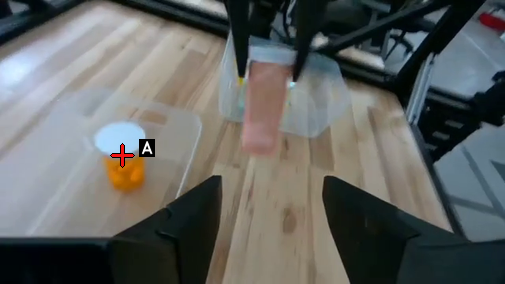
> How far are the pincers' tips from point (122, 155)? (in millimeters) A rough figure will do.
Looks like 184 mm.
